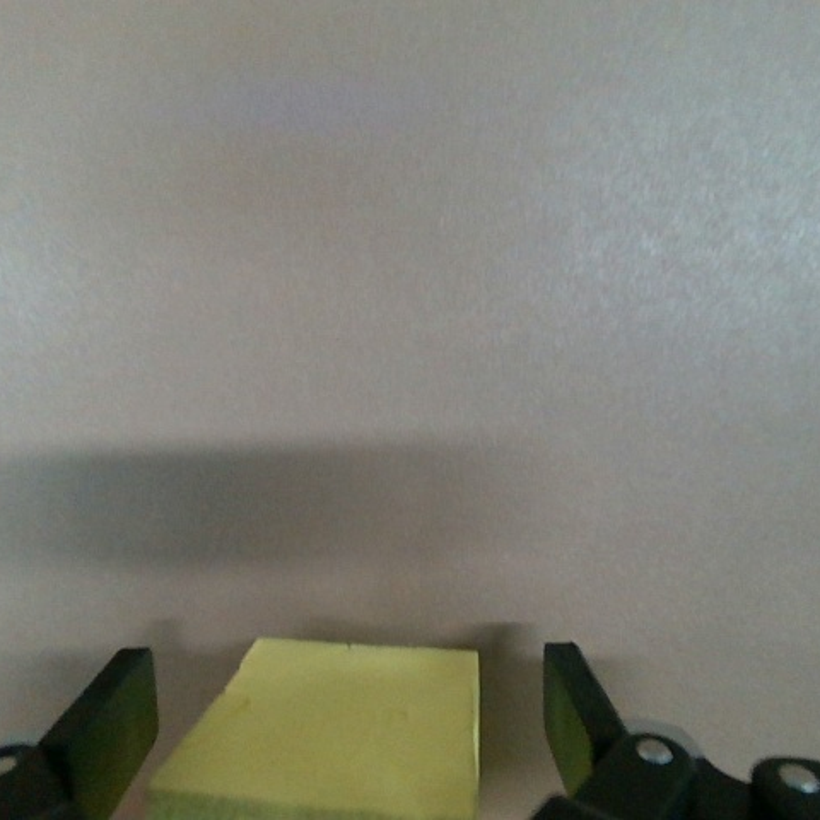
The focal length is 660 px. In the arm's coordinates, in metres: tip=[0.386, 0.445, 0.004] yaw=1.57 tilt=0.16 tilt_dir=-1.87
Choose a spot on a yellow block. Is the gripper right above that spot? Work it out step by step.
Yellow block: pixel (332, 726)
Spot straight below the gripper: (351, 653)
Error right in the picture ≈ 0.002 m
Error up in the picture ≈ -0.002 m
Picture right, in the arm's axes = (cos(yaw), sin(yaw)) = (cos(1.57), sin(1.57)) = (0.001, 1.000)
Picture up, in the arm's axes = (-sin(yaw), cos(yaw)) = (-1.000, 0.001)
Move = error right × picture right + error up × picture up = 0.002 × (0.001, 1.000) + (-0.002) × (-1.000, 0.001) = (0.002, 0.002) m
Target = tip + move = (0.386, 0.445) + (0.002, 0.002) = (0.388, 0.447) m
Distance to move = √(0.002² + 0.002²) = 0.003 m
Lined up (within 0.02 m)? 0.003 < 0.02, so yes
